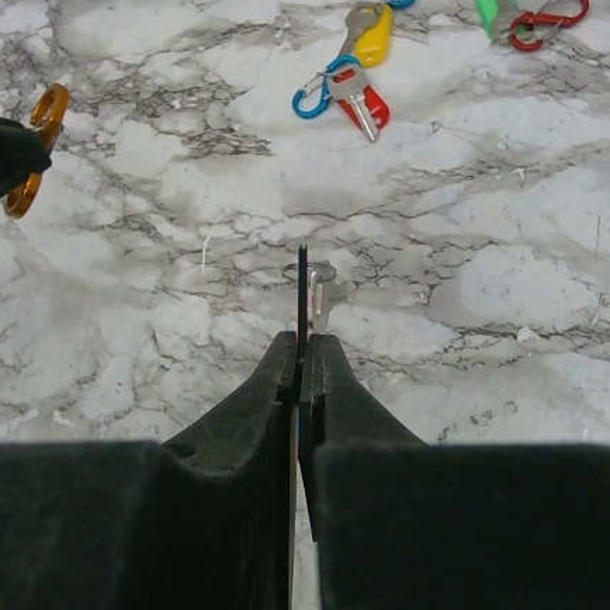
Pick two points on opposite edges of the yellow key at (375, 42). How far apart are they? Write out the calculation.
Actual size ~ 3.2 cm
Opposite edges: (361, 62), (391, 23)
Size in pixels = sqrt((391 - 361)**2 + (62 - 23)**2) = 49 px
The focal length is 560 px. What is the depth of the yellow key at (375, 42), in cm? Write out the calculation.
Depth = focal length * actual size / size in pixels = 560 * 3.2 / 49 = 36.6 cm
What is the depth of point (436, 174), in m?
0.319
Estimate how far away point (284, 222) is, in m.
0.336
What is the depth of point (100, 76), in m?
0.421
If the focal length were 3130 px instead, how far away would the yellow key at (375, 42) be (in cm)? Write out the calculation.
Depth = focal length * actual size / size in pixels = 3130 * 3.2 / 49 = 204.4 cm
